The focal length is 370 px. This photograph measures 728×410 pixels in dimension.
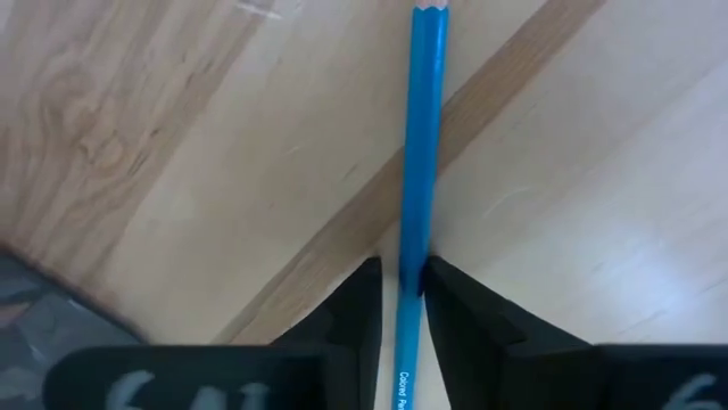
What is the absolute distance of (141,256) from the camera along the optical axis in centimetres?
10.7

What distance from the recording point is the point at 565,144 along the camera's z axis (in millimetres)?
80

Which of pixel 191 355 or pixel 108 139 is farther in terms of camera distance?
pixel 108 139

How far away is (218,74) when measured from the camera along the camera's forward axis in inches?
3.24

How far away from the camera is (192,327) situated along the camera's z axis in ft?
0.385

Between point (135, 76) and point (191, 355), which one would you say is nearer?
point (191, 355)

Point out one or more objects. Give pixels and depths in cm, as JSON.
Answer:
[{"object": "blue pencil", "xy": [420, 171], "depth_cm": 8.3}, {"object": "table", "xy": [171, 136], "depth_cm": 9.0}]

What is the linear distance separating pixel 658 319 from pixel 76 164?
0.526 feet

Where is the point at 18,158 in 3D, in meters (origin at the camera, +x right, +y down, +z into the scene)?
(-0.093, -0.013, 0.098)

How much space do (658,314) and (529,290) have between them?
35 millimetres

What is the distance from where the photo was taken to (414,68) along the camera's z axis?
0.246ft

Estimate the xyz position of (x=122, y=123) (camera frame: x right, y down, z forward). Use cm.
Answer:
(-6.0, -2.1, 9.0)

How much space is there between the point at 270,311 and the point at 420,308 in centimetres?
4.6

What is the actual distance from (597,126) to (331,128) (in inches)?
2.26

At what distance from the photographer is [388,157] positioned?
0.284 feet

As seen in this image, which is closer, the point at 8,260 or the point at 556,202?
the point at 556,202

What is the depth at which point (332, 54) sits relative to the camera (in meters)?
0.078

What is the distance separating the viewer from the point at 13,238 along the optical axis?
10.8cm
